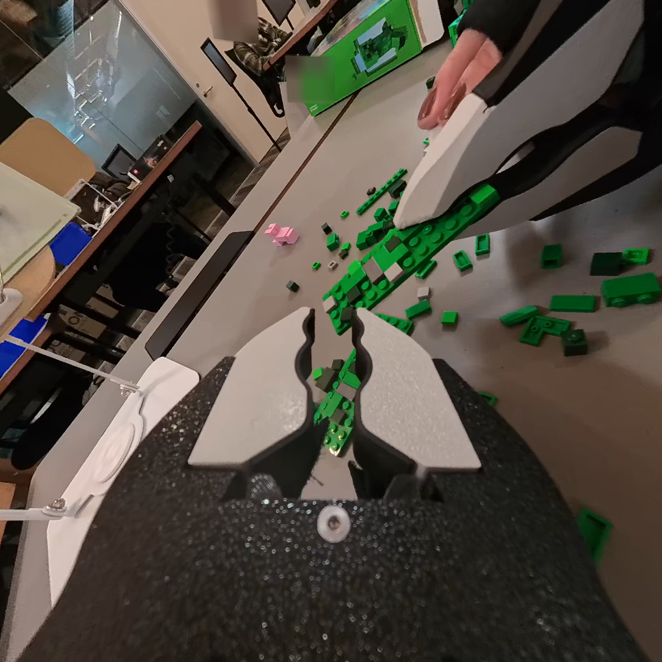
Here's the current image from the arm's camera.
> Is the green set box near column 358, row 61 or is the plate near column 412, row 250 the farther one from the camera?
It's the green set box.
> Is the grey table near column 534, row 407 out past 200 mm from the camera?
No.
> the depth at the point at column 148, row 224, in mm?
Roughly 1362 mm.
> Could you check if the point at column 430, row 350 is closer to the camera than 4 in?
No.
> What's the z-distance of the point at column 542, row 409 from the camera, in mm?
The camera is 122 mm from the point at column 542, row 409.
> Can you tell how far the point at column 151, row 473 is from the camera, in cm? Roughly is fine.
Maybe 6 cm.
